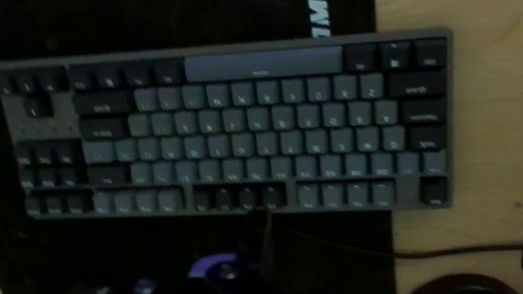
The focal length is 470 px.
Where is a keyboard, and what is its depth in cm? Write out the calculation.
Pixel: (298, 124)
Opposite edges: (12, 143), (449, 117)
Span in the image = √((449 - 12)² + (143 - 117)²) = 438 px
Actual span ≈ 35.2 cm
Distance = focal length · actual span / span in the image = 470 · 35.2 / 438 = 37.8 cm
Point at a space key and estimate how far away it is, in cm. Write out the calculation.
Pixel: (315, 61)
Opposite edges: (185, 70), (341, 59)
Span in the image = √((341 - 185)² + (70 - 59)²) = 156 px
Actual span ≈ 11.8 cm
Distance = focal length · actual span / span in the image = 470 · 11.8 / 156 = 35.6 cm
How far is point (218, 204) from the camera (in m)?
0.373
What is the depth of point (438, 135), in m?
0.335
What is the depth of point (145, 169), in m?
0.372
